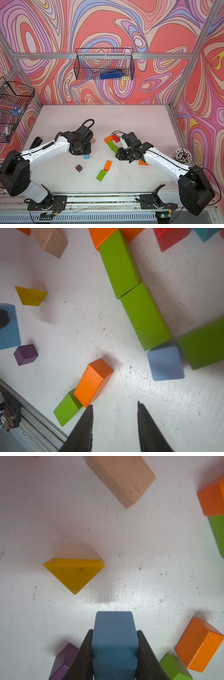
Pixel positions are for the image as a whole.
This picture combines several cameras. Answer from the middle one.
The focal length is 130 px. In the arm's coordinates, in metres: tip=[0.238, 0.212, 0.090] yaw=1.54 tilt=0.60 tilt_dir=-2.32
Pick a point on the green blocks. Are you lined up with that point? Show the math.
Green blocks: pixel (145, 315)
Where the gripper would land if it went straight down: (146, 375)
Error right in the image ~ 0.006 m
Error up in the image ~ 0.071 m
Image right, in the arm's axes = (cos(yaw), sin(yaw)) = (cos(1.54), sin(1.54)) = (0.031, 1.000)
Image up, in the arm's axes = (-sin(yaw), cos(yaw)) = (-1.000, 0.031)
Move = error right * image right + error up * image up = 0.006 * (0.031, 1.000) + 0.071 * (-1.000, 0.031) = (-0.071, 0.008) m
New position = tip + move = (0.238, 0.212) + (-0.071, 0.008) = (0.167, 0.220) m
Distance to move = sqrt((-0.071)**2 + 0.008**2) = 0.071 m
Lined up (within 0.02 m)? 0.071 >= 0.02, so no
